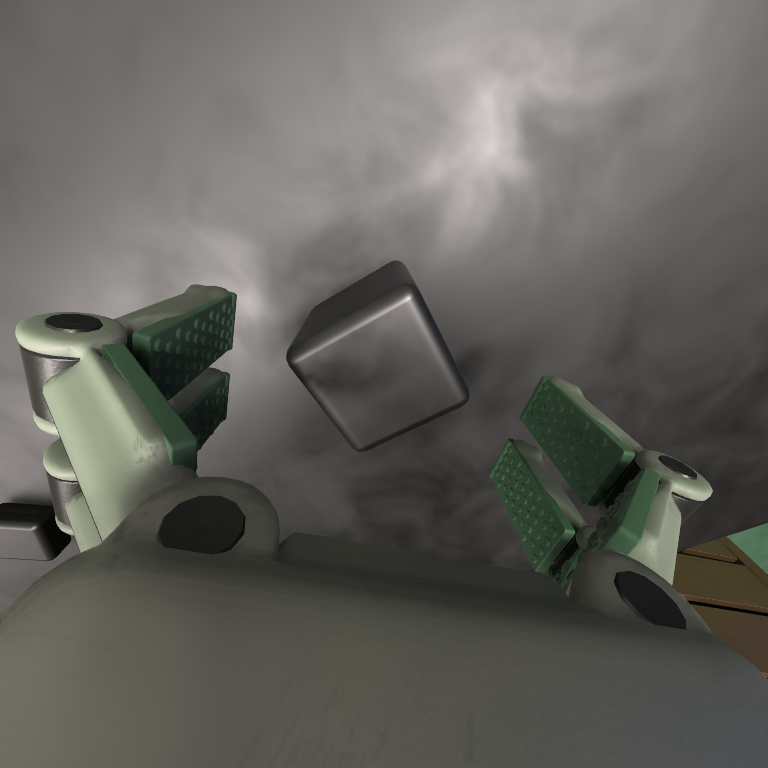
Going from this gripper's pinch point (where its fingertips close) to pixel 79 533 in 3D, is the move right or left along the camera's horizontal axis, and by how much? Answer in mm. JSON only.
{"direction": "left", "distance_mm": 61}

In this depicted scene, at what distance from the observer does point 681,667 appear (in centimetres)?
3.5

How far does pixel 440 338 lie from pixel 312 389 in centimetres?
4.6

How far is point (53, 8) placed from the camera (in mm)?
112

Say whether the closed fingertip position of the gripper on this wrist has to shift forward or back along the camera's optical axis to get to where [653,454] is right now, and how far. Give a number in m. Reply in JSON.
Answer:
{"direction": "back", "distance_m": 0.042}

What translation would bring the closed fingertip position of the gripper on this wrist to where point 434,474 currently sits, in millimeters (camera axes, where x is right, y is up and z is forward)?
(33, -53, 83)

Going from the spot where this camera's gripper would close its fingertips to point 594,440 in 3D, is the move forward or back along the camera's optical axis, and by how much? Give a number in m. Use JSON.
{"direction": "back", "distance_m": 0.033}

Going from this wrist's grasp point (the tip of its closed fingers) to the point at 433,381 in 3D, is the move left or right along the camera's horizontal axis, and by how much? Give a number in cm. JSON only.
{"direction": "right", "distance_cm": 1.8}

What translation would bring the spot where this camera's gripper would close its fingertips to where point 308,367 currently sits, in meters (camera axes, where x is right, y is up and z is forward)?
(-0.024, 0.010, -0.019)

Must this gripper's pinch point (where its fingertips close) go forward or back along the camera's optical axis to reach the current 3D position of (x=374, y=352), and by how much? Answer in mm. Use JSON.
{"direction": "back", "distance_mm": 21}

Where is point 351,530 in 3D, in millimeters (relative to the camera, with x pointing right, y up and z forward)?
(-23, -102, 234)

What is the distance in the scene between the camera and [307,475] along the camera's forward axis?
210mm

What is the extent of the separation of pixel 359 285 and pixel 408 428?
0.205 feet

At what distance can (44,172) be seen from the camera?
0.437ft

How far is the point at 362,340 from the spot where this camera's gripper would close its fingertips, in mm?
30

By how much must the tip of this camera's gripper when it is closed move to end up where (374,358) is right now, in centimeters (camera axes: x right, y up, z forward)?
(-0.2, 1.3, -2.0)

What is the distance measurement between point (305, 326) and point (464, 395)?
0.064 m

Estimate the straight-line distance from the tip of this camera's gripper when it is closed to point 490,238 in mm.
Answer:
87

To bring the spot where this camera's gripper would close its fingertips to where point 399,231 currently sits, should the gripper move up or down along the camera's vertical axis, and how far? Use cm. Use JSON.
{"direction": "up", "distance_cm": 7.2}

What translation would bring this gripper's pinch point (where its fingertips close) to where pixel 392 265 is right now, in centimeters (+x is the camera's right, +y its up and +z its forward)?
(0.5, 5.3, 0.8)
